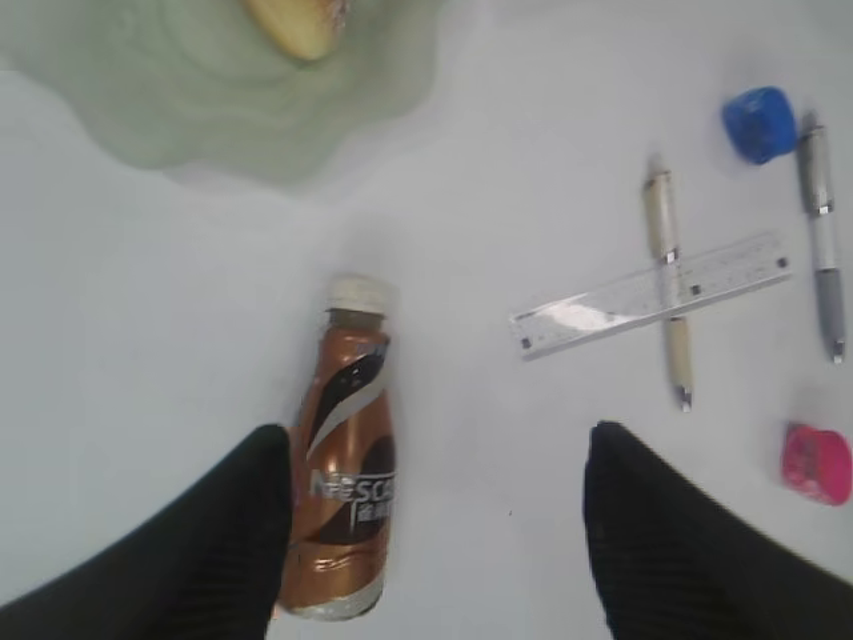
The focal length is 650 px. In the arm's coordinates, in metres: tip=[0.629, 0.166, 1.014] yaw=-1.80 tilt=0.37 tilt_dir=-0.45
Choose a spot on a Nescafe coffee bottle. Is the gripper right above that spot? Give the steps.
Nescafe coffee bottle: pixel (344, 467)
Going straight down, the gripper lands at: (395, 351)
Offset right in the image ≈ -0.026 m
Offset up in the image ≈ -0.049 m
Image right, in the arm's axes = (cos(yaw), sin(yaw)) = (cos(-1.80), sin(-1.80)) = (-0.227, -0.974)
Image up, in the arm's axes = (-sin(yaw), cos(yaw)) = (0.974, -0.227)
Move = offset right × image right + offset up × image up = -0.026 × (-0.227, -0.974) + (-0.049) × (0.974, -0.227) = (-0.042, 0.036) m
Goal = tip + move = (0.629, 0.166) + (-0.042, 0.036) = (0.587, 0.202) m
Length of the move = √((-0.042)² + 0.036²) = 0.055 m
Lined up (within 0.02 m)? 0.055 ≥ 0.02, so no
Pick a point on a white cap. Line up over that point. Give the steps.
White cap: pixel (363, 294)
Going straight down, the gripper lands at: (395, 351)
Offset right in the image ≈ -0.018 m
Offset up in the image ≈ 0.032 m
Image right, in the arm's axes = (cos(yaw), sin(yaw)) = (cos(-1.80), sin(-1.80)) = (-0.227, -0.974)
Image up, in the arm's axes = (-sin(yaw), cos(yaw)) = (0.974, -0.227)
Move = offset right × image right + offset up × image up = -0.018 × (-0.227, -0.974) + 0.032 × (0.974, -0.227) = (0.035, 0.010) m
Goal = tip + move = (0.629, 0.166) + (0.035, 0.010) = (0.664, 0.176) m
Length of the move = √(0.035² + 0.010²) = 0.036 m
Already lined up (within 0.02 m)? 0.036 ≥ 0.02, so no
